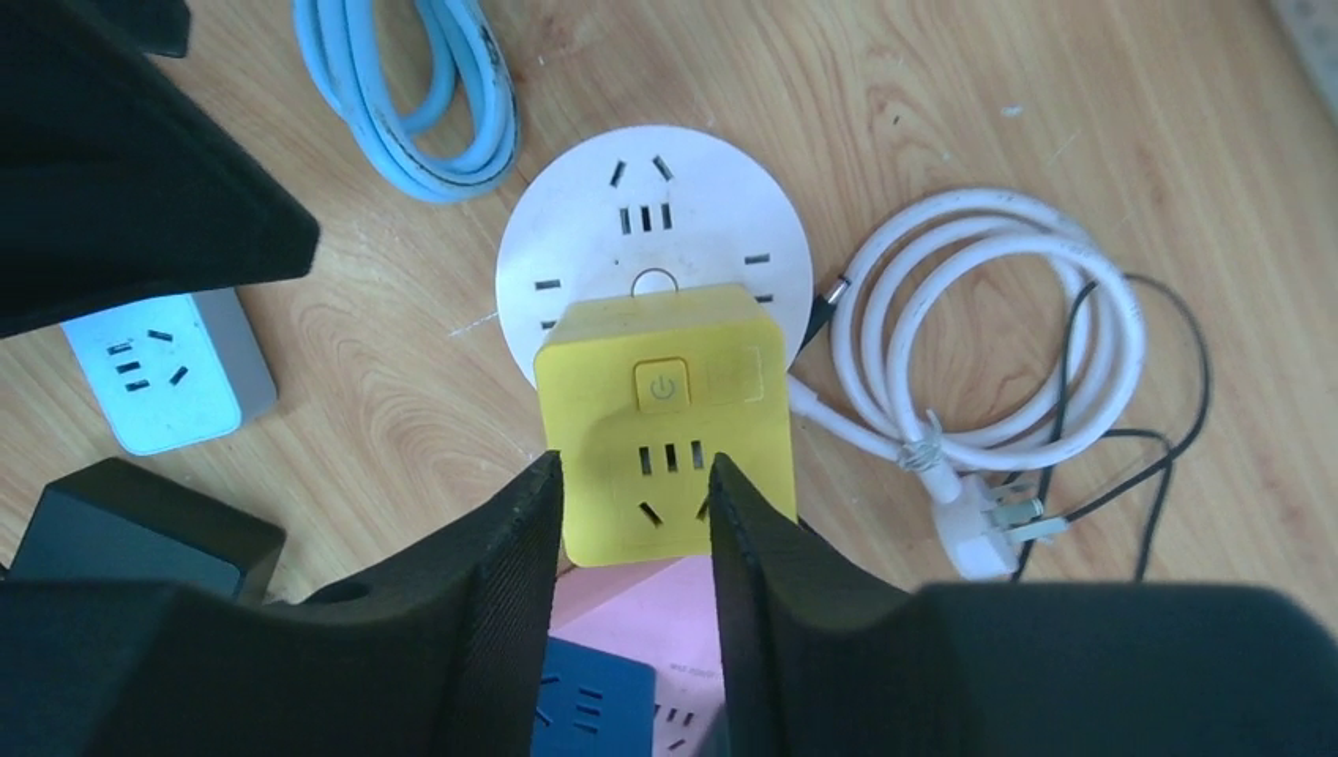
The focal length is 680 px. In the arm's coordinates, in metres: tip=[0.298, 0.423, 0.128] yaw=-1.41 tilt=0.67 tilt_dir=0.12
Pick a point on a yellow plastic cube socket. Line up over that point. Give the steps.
Yellow plastic cube socket: at (657, 363)
Going straight down, the gripper lands at: (636, 443)
Error right in the image ≈ 0.005 m
Error up in the image ≈ 0.019 m
Image right, in the arm's axes = (cos(yaw), sin(yaw)) = (cos(-1.41), sin(-1.41)) = (0.160, -0.987)
Image up, in the arm's axes = (-sin(yaw), cos(yaw)) = (0.987, 0.160)
Move = error right × image right + error up × image up = 0.005 × (0.160, -0.987) + 0.019 × (0.987, 0.160) = (0.020, -0.002) m
Target = tip + move = (0.298, 0.423) + (0.020, -0.002) = (0.318, 0.421) m
Length of the move = √(0.020² + (-0.002)²) = 0.02010 m
Lined up before moving (within 0.02 m)? 0.02010 ≥ 0.02, so no
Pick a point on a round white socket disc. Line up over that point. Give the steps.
Round white socket disc: at (652, 213)
Going straight down, the gripper lands at: (636, 443)
Error right in the image ≈ 0.005 m
Error up in the image ≈ 0.055 m
Image right, in the arm's axes = (cos(yaw), sin(yaw)) = (cos(-1.41), sin(-1.41)) = (0.160, -0.987)
Image up, in the arm's axes = (-sin(yaw), cos(yaw)) = (0.987, 0.160)
Move = error right × image right + error up × image up = 0.005 × (0.160, -0.987) + 0.055 × (0.987, 0.160) = (0.055, 0.004) m
Target = tip + move = (0.298, 0.423) + (0.055, 0.004) = (0.353, 0.427) m
Length of the move = √(0.055² + 0.004²) = 0.055 m
Lined up before moving (within 0.02 m)? 0.055 ≥ 0.02, so no
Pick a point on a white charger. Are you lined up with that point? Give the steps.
White charger: at (169, 358)
Going straight down, the gripper lands at: (636, 443)
Error right in the image ≈ -0.151 m
Error up in the image ≈ 0.010 m
Image right, in the arm's axes = (cos(yaw), sin(yaw)) = (cos(-1.41), sin(-1.41)) = (0.160, -0.987)
Image up, in the arm's axes = (-sin(yaw), cos(yaw)) = (0.987, 0.160)
Move = error right × image right + error up × image up = -0.151 × (0.160, -0.987) + 0.010 × (0.987, 0.160) = (-0.014, 0.151) m
Target = tip + move = (0.298, 0.423) + (-0.014, 0.151) = (0.284, 0.574) m
Length of the move = √((-0.014)² + 0.151²) = 0.152 m
Lined up (within 0.02 m)? 0.152 ≥ 0.02, so no
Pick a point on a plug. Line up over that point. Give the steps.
Plug: at (986, 521)
Going straight down, the gripper lands at: (636, 443)
Error right in the image ≈ 0.122 m
Error up in the image ≈ -0.049 m
Image right, in the arm's axes = (cos(yaw), sin(yaw)) = (cos(-1.41), sin(-1.41)) = (0.160, -0.987)
Image up, in the arm's axes = (-sin(yaw), cos(yaw)) = (0.987, 0.160)
Move = error right × image right + error up × image up = 0.122 × (0.160, -0.987) + (-0.049) × (0.987, 0.160) = (-0.029, -0.128) m
Target = tip + move = (0.298, 0.423) + (-0.029, -0.128) = (0.269, 0.295) m
Length of the move = √((-0.029)² + (-0.128)²) = 0.131 m
Lined up before moving (within 0.02 m)? 0.131 ≥ 0.02, so no
